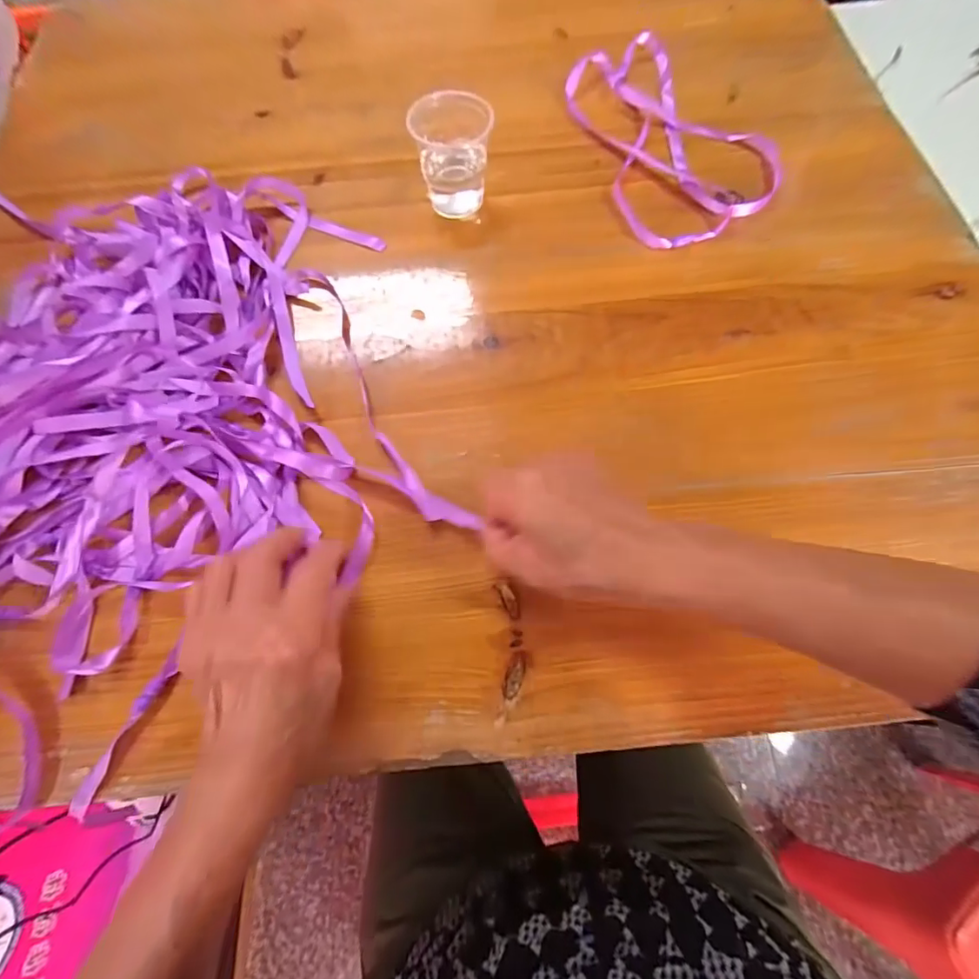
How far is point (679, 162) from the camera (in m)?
0.433
